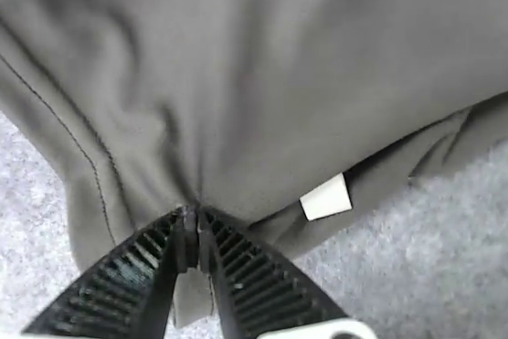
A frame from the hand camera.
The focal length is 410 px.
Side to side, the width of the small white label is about 1.1 centimeters.
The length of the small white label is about 1.5 centimeters.
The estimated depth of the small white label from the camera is 13.3 centimeters.
